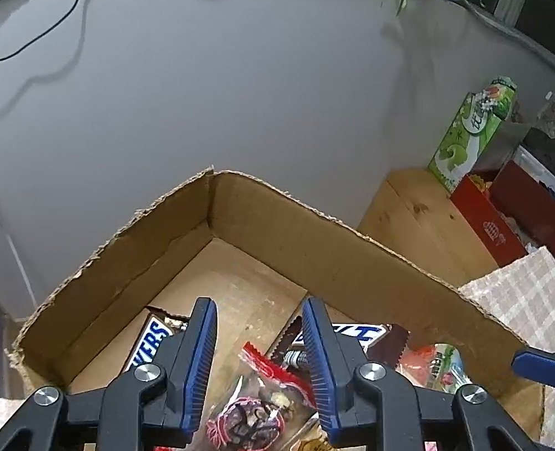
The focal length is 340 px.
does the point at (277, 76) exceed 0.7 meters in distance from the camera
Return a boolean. False
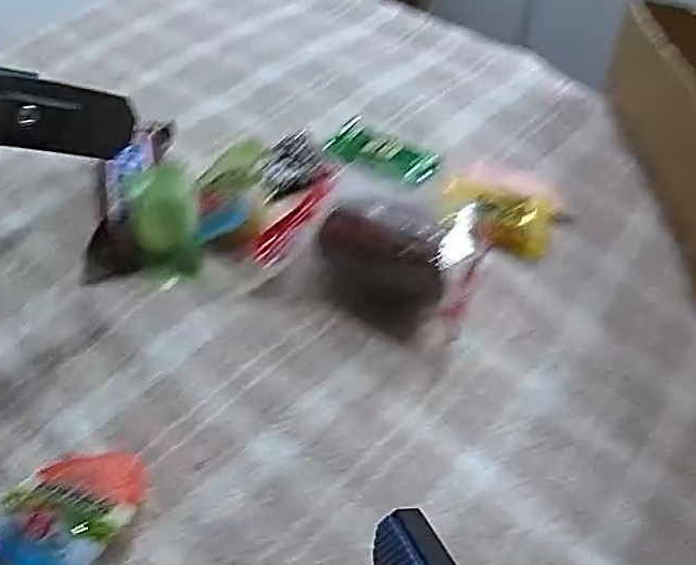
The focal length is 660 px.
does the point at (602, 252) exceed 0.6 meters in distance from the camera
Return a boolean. False
